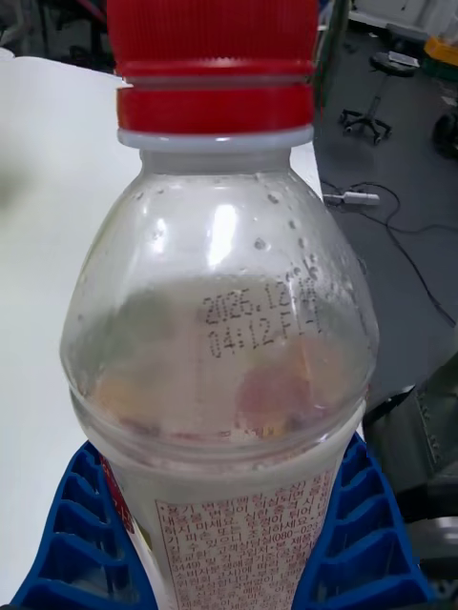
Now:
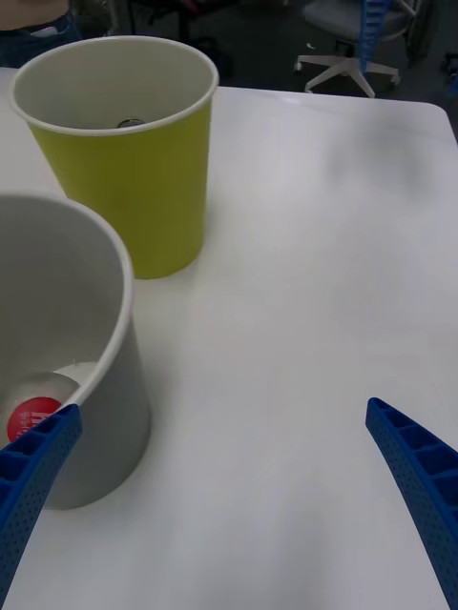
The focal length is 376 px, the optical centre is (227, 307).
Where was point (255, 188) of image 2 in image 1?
[82, 166]
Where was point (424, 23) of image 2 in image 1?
[321, 76]
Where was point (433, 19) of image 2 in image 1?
[328, 75]
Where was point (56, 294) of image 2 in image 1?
out of view
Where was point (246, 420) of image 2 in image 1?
out of view
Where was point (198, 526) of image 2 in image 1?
out of view
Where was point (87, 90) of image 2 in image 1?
out of view
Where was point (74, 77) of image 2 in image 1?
out of view
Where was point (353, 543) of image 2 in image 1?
out of view
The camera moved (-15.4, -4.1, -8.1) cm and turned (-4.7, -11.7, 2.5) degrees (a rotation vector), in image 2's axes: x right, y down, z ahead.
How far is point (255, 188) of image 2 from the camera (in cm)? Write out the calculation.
Match in image 1: (82, 166)
Lens distortion: small
With the camera's turn undone = (82, 166) rotated by (4.7, 11.7, -2.5) degrees = (155, 144)
Shift in x = 155 − 255 = -100 px
Pixels from centre = 155 − 227 = -72 px
Depth = (focal length × move right − pixels from centre × move ahead) ÷ shift = (376 × (-15.4) − (-72) × (-8.1)) ÷ (-100) = (-5790.4 − 583.2) ÷ (-100) = -6373.6 ÷ (-100) = 63.7 cm
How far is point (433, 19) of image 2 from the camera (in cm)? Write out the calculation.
Match in image 1: (328, 75)
Lens distortion: small
With the camera's turn undone = (328, 75) rotated by (4.7, 11.7, -2.5) degrees = (413, 2)
Shift in x = 413 − 433 = -20 px
Pixels from centre = 413 − 227 = 186 px
Depth = (focal length × move right − pixels from centre × move ahead) ÷ shift = (376 × (-15.4) − 186 × (-8.1)) ÷ (-20) = (-5790.4 − (-1506.6)) ÷ (-20) = -4283.8 ÷ (-20) = 214.2 cm
